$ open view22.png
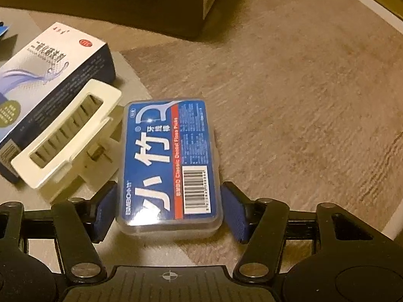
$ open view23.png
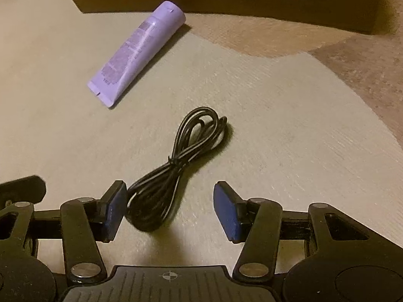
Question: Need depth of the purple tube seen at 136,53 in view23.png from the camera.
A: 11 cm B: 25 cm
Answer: B

